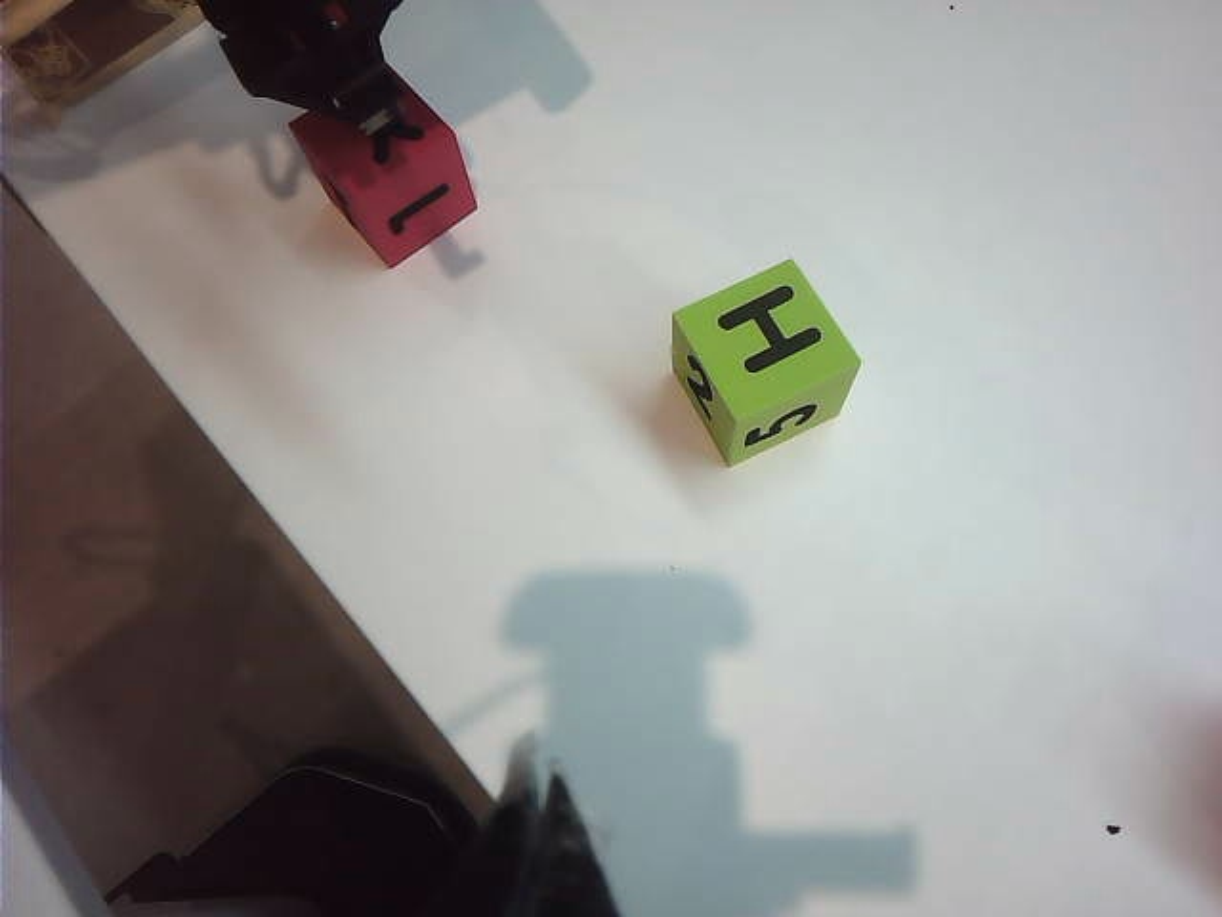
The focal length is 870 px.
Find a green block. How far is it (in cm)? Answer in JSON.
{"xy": [766, 362], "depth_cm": 31.5}
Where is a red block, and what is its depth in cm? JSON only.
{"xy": [401, 201], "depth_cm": 36.4}
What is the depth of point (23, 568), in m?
1.150
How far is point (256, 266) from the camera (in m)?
0.400
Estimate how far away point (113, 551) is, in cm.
115.1
